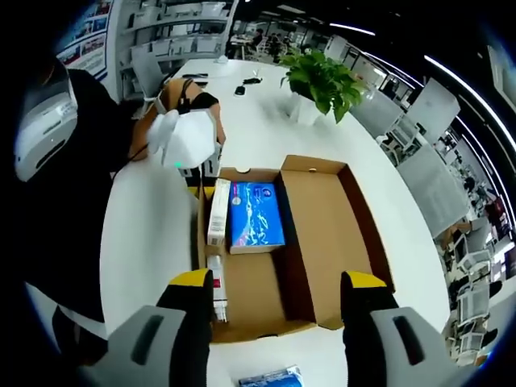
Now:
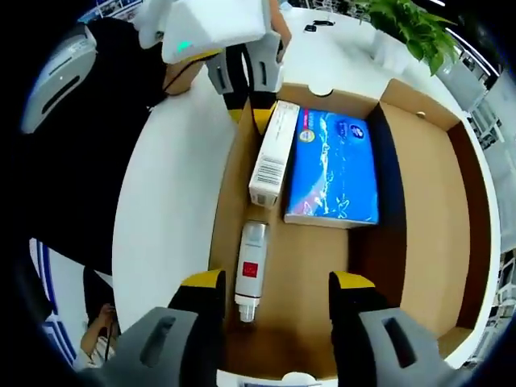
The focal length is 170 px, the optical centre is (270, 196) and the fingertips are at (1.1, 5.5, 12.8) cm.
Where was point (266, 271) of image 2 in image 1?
[225, 283]
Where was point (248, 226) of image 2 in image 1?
[210, 258]
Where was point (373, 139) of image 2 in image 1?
[278, 195]
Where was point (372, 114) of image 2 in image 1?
[277, 178]
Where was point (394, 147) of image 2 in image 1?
[288, 200]
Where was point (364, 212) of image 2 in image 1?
[275, 239]
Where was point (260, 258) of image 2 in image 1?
[220, 275]
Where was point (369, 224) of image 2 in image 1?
[280, 245]
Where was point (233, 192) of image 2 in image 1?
[198, 238]
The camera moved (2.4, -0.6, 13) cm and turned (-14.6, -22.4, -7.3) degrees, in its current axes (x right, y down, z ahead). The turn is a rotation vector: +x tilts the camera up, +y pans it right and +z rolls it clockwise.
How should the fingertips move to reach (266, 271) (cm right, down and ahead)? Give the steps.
Match in image 1: (225, 283)
Lens distortion: too large to triangulate
Estimated depth ≈ 19.0 cm
Right of the camera ≈ -0.5 cm
Down from the camera ≈ 9.0 cm
From the fingertips = (right, down, depth) - fingertips = (-0.5, 9.0, 19.0) - (1.1, 5.5, 12.8) = (-1.6, 3.5, 6.2) cm
Would closing now pinch that exact spot? no
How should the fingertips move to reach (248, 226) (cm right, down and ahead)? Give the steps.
Match in image 1: (210, 258)
Lens distortion: too large to triangulate
Estimated depth ≈ 17.6 cm
Right of the camera = (x - centre x) · depth / focal length = (248 - 270) · 17.6 / 170 = -2.3 cm
Down from the camera = (y - centre y) · depth / focal length = (226 - 196) · 17.6 / 170 = 3.1 cm
From the fingertips = (right, down, depth) - fingertips = (-2.3, 3.1, 17.6) - (1.1, 5.5, 12.8) = (-3.4, -2.4, 4.8) cm
Would closing now pinch that exact spot? no
